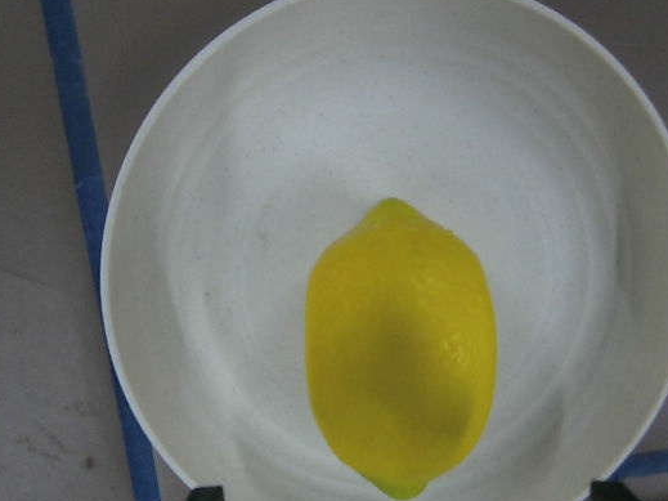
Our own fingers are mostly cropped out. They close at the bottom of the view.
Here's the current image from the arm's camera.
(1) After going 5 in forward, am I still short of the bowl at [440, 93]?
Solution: no
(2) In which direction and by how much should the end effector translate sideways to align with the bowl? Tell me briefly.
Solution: Roughly 0.6 in to the right for the bowl.
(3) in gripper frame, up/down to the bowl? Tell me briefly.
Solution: Target offset 4.6 in up.
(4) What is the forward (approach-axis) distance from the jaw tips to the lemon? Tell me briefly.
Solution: The lemon: 0.3 in.
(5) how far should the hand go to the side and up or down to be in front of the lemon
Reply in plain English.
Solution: 0.0 in to the left and 1.7 in up, then it's aligned.
